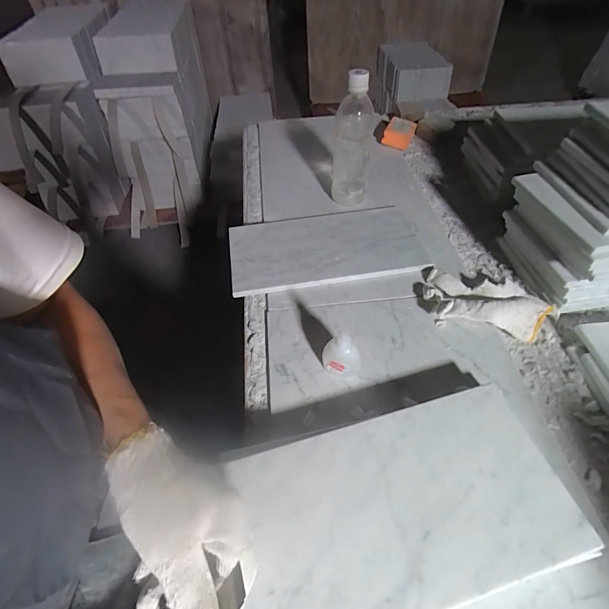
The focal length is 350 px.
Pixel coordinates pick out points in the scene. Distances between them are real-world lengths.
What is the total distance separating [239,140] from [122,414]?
5.689 feet

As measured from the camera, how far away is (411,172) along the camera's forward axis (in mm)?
728

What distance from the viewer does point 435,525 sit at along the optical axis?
297 mm

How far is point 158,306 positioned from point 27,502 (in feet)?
5.191

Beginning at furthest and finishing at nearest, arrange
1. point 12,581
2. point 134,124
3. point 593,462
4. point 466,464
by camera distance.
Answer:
1. point 134,124
2. point 593,462
3. point 466,464
4. point 12,581

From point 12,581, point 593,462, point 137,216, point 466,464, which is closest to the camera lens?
point 12,581

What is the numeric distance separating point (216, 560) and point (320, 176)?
0.659 metres

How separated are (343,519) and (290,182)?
23.73 inches

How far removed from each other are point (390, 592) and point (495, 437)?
0.552 ft

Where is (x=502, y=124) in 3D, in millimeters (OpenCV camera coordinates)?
(384, -349, 675)

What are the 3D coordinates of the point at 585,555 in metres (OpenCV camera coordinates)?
(0.228, 0.203, 0.282)

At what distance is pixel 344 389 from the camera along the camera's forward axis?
41.9 centimetres

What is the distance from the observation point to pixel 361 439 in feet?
1.121

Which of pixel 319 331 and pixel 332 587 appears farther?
pixel 319 331

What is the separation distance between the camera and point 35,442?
0.620 feet

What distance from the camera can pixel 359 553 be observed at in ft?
0.932

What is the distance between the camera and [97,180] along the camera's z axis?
1.664m

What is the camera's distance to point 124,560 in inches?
11.18

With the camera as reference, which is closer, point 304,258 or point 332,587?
point 332,587

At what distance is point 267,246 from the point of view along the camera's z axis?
22.46 inches

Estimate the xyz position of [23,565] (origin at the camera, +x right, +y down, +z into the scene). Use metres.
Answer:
(-0.139, 0.129, 0.172)

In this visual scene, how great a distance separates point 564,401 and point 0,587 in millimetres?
516

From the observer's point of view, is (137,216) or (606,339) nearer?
(606,339)
